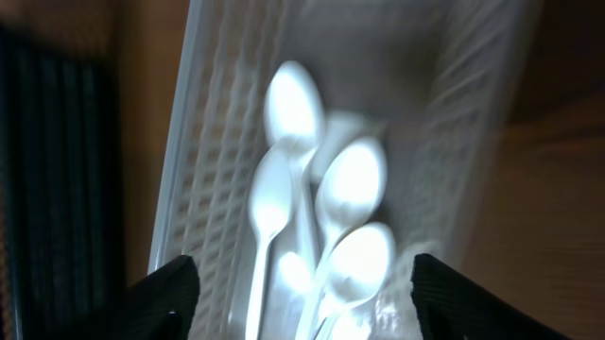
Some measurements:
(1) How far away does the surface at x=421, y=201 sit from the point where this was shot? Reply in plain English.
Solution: The z-distance from the camera to the surface at x=421, y=201 is 19.9 centimetres.
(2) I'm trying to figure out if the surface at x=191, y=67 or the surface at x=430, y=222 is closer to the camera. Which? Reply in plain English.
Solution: Of the surface at x=191, y=67 and the surface at x=430, y=222, the shallower in depth is the surface at x=430, y=222.
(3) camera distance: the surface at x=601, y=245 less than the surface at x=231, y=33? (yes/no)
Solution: Yes
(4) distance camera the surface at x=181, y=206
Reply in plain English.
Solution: The camera sees the surface at x=181, y=206 at a depth of 24.7 centimetres.
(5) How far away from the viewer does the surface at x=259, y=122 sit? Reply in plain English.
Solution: The distance between the lens and the surface at x=259, y=122 is 22.1 centimetres.
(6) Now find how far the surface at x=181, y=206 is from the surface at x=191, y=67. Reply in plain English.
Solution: The surface at x=191, y=67 and the surface at x=181, y=206 sit about 11.0 centimetres from each other.
